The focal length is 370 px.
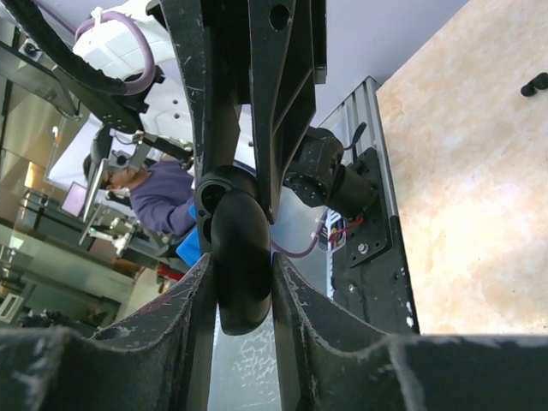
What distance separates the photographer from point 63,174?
366.3 cm

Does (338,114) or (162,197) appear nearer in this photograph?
(338,114)

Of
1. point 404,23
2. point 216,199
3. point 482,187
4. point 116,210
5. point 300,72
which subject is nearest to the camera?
point 216,199

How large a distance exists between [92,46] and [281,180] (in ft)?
1.017

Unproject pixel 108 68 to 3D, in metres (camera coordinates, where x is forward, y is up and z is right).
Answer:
(0.392, 0.148, -0.180)

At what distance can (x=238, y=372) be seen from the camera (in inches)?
24.74

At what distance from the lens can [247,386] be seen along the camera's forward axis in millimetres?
586

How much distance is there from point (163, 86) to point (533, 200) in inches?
16.51

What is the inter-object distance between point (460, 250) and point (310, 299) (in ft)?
1.105

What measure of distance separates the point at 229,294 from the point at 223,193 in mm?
38

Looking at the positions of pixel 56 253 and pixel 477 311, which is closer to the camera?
pixel 477 311

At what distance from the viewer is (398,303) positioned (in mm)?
413

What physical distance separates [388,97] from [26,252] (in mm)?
5318

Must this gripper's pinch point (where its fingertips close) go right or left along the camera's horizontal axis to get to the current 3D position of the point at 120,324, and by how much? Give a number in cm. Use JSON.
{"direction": "left", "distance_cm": 2.0}

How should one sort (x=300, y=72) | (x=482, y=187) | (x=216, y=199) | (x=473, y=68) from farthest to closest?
1. (x=473, y=68)
2. (x=482, y=187)
3. (x=300, y=72)
4. (x=216, y=199)

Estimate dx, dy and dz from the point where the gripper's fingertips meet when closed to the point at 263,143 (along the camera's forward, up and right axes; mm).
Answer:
(3, 47, 7)

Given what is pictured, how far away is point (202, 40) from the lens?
14.9 centimetres

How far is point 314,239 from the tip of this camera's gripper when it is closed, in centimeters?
46.4

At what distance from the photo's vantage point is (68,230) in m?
4.629

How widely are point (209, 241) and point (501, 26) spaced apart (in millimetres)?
516

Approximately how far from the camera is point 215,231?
0.132m

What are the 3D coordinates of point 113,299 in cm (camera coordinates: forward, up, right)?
(499.6, -130.0, -222.7)

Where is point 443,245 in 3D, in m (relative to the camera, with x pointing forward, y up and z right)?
(0.400, -0.042, 0.180)

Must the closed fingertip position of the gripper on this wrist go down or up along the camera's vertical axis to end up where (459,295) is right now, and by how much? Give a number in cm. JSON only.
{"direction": "down", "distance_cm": 6.4}

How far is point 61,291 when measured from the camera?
479.1 centimetres

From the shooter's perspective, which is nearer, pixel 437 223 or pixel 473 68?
pixel 437 223

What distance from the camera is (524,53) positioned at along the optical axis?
16.88 inches
